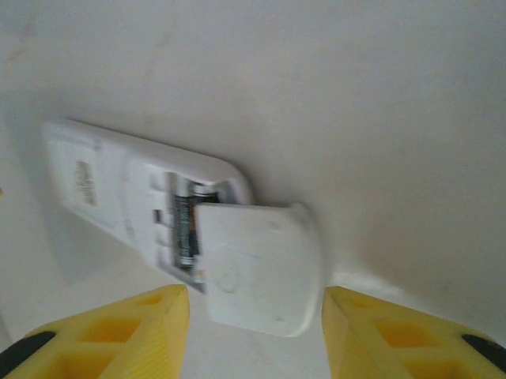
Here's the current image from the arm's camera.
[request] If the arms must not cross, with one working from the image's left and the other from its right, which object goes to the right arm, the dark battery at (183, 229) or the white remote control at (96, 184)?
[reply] the dark battery
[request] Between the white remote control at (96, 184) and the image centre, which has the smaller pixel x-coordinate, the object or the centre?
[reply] the object
